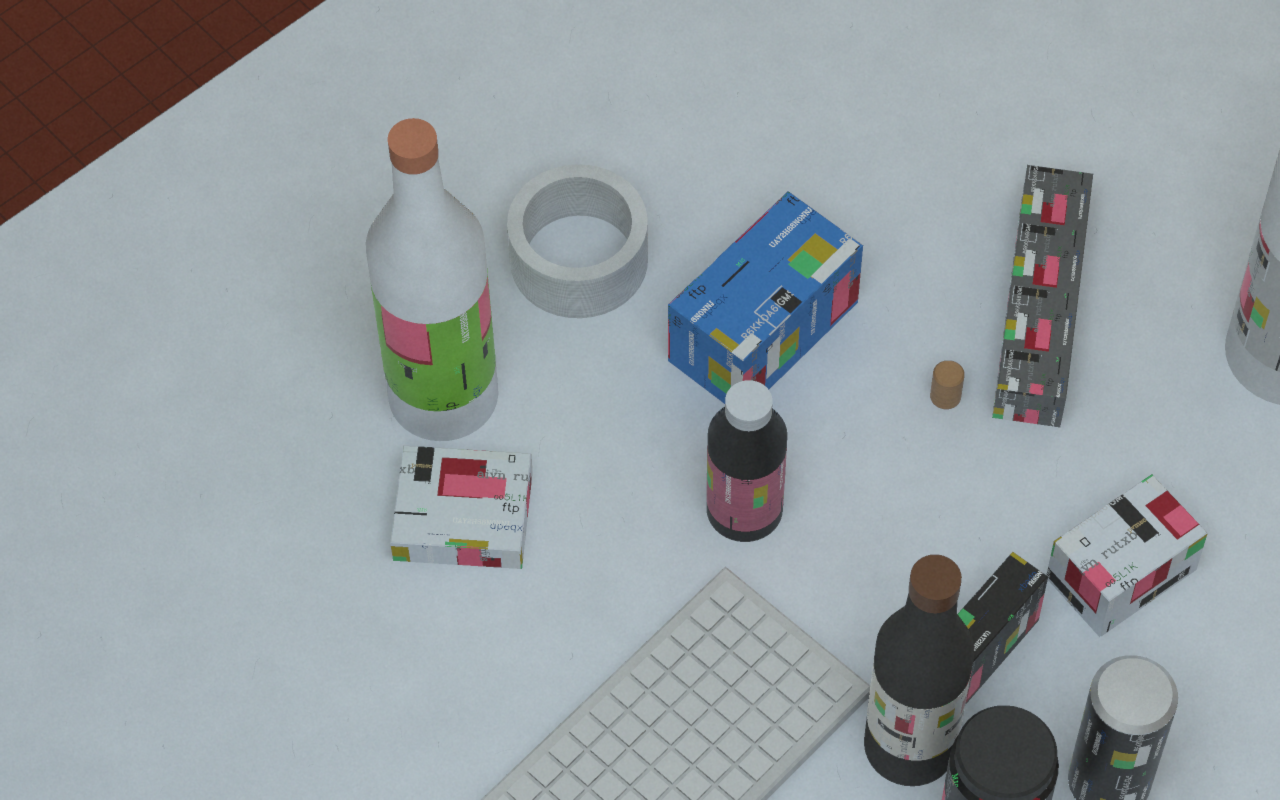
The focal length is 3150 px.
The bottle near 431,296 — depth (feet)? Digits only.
6.5

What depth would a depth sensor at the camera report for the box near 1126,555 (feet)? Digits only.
6.7

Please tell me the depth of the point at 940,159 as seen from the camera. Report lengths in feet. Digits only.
7.4

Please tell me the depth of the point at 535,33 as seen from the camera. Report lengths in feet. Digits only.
7.6

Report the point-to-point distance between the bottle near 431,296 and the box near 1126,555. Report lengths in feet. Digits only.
1.6

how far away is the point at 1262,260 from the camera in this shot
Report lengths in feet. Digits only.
6.7

